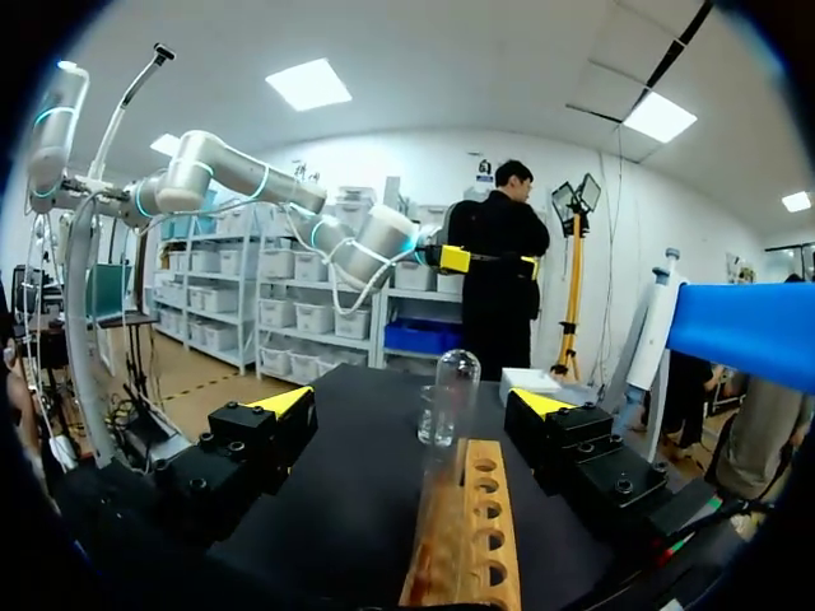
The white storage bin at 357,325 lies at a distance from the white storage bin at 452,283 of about 31.3 inches.
